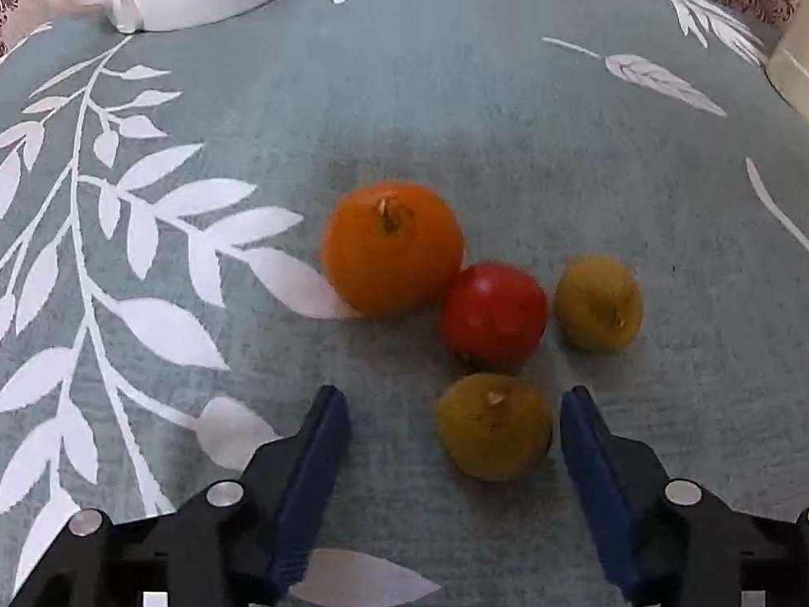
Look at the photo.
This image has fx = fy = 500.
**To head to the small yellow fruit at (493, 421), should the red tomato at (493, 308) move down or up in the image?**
Down.

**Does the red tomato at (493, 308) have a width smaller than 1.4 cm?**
No.

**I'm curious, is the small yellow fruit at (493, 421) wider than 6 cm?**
No.

